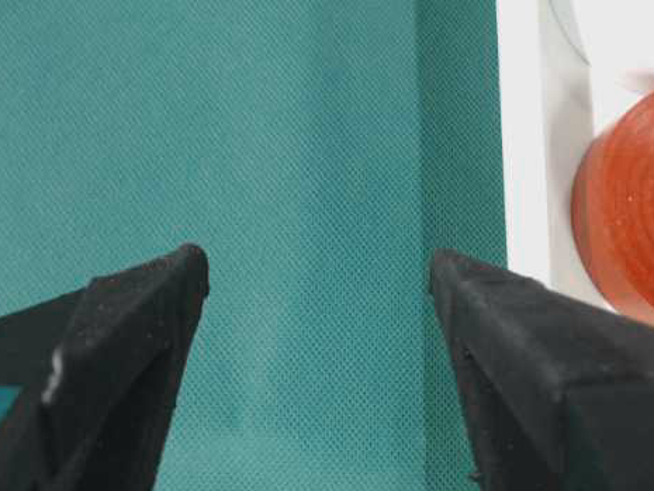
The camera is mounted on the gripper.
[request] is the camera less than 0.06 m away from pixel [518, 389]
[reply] no
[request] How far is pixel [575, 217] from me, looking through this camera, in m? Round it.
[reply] 0.26 m
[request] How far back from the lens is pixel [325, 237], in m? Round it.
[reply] 0.25 m
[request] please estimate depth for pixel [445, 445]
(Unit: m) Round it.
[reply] 0.25 m
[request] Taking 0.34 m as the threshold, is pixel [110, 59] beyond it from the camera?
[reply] no
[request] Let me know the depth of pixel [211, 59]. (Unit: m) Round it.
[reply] 0.26 m
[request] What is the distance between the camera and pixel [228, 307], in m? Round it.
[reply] 0.25 m
